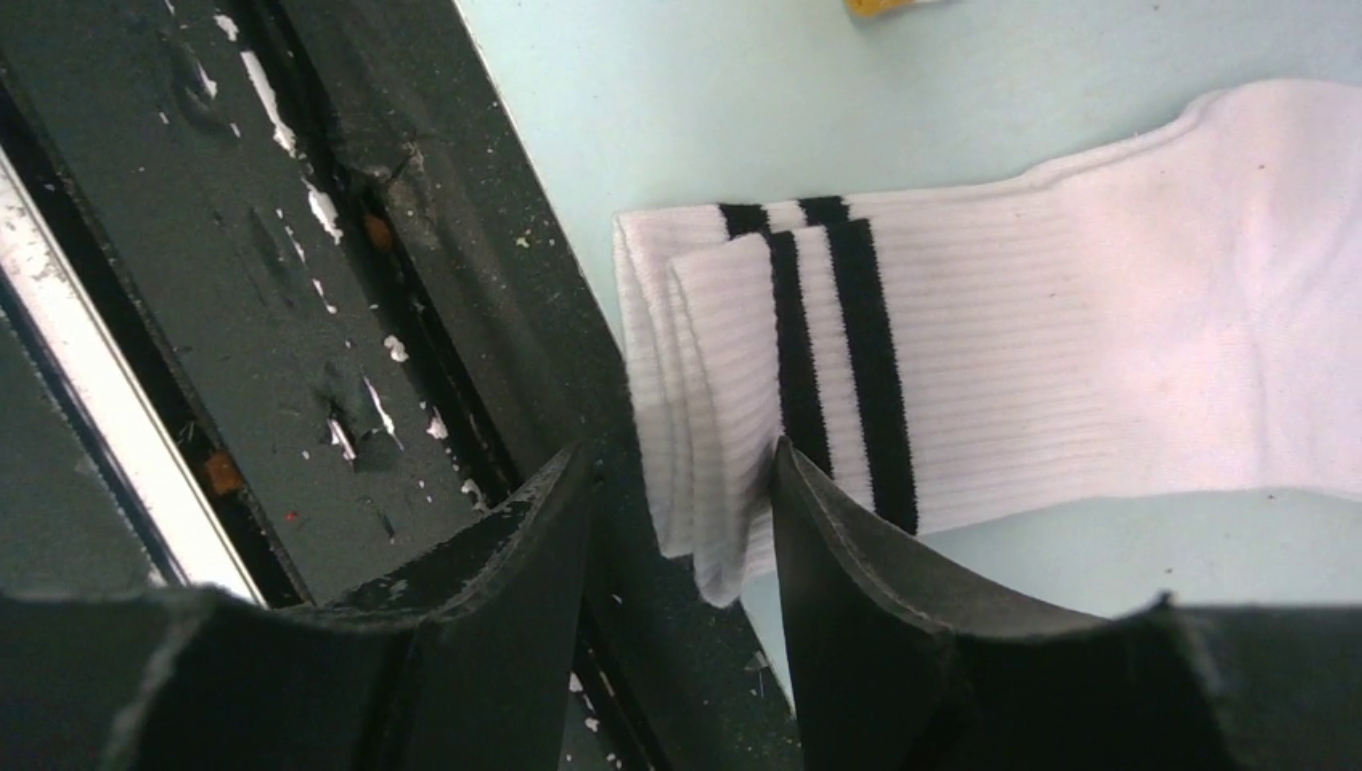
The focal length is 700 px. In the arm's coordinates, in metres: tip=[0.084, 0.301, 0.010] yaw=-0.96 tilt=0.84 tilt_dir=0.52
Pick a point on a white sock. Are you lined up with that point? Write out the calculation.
White sock: pixel (1089, 325)
Going straight down, the gripper lands at: (679, 464)
Gap right in the picture ≈ 0.093 m
Gap up in the picture ≈ 0.030 m
Picture right, in the arm's axes = (cos(yaw), sin(yaw)) = (cos(-0.96), sin(-0.96)) = (0.574, -0.819)
Picture up, in the arm's axes = (-sin(yaw), cos(yaw)) = (0.819, 0.574)
Move = gap right * picture right + gap up * picture up = 0.093 * (0.574, -0.819) + 0.030 * (0.819, 0.574) = (0.078, -0.059) m
Goal = tip + move = (0.084, 0.301) + (0.078, -0.059) = (0.162, 0.242) m
Length of the move = sqrt(0.078^2 + (-0.059)^2) = 0.098 m
Lined up (within 0.02 m)? 0.098 >= 0.02, so no
